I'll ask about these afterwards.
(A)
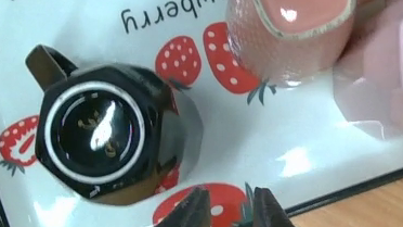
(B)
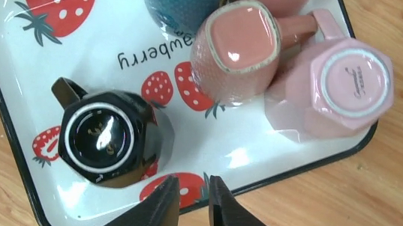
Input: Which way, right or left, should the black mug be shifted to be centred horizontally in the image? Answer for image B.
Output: right
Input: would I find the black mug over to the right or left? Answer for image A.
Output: left
